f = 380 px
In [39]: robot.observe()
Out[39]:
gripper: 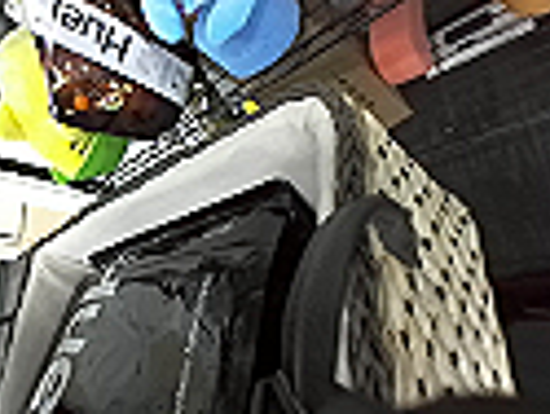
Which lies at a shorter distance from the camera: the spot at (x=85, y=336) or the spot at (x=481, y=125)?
the spot at (x=85, y=336)
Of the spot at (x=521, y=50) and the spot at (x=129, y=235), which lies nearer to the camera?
the spot at (x=129, y=235)
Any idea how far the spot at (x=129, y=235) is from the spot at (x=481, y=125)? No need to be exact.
80 cm
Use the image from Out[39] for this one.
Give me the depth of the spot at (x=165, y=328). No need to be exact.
26 cm
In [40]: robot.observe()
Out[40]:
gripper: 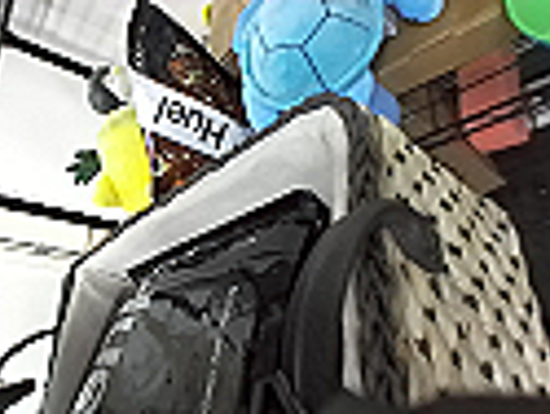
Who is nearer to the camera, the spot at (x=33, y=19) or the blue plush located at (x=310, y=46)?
the blue plush located at (x=310, y=46)
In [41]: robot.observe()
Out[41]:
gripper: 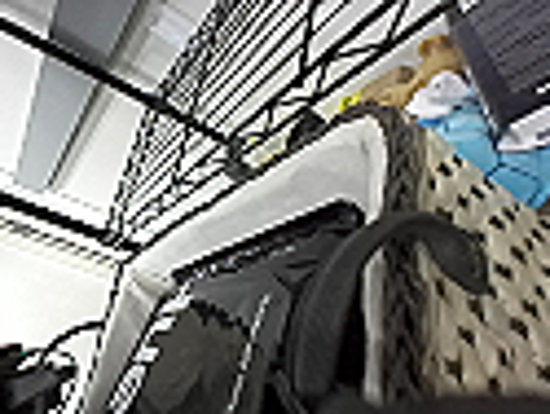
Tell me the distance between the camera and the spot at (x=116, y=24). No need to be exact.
66 cm
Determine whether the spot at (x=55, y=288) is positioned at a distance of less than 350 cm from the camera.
yes
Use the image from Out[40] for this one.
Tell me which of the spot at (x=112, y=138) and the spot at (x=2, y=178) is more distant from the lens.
the spot at (x=2, y=178)
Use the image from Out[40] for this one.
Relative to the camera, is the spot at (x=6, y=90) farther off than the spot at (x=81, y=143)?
no
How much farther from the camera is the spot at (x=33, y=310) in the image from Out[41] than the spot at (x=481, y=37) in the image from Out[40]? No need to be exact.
203 cm
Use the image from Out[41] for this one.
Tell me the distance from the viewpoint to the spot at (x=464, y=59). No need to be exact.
47 cm
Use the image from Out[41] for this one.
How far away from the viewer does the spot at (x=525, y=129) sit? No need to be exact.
39 cm
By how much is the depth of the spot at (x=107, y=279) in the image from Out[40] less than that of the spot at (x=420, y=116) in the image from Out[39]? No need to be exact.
56 cm
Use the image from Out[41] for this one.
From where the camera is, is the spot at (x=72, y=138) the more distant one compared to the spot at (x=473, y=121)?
yes
